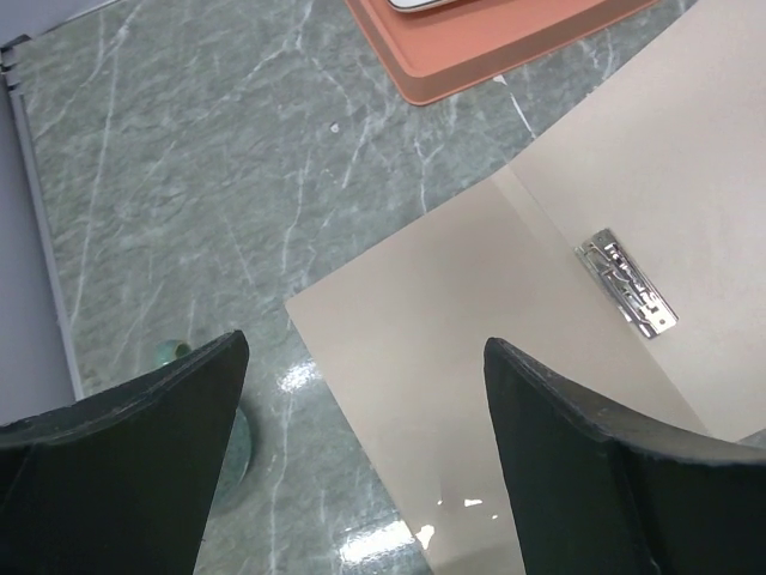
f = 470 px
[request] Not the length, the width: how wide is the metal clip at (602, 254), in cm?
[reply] It measures about 4 centimeters.
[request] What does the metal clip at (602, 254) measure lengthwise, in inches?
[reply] It's about 4 inches long.
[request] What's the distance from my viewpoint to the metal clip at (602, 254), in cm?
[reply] Estimated at 43 centimeters.
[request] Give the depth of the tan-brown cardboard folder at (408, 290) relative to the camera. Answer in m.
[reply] 0.44 meters from the camera.
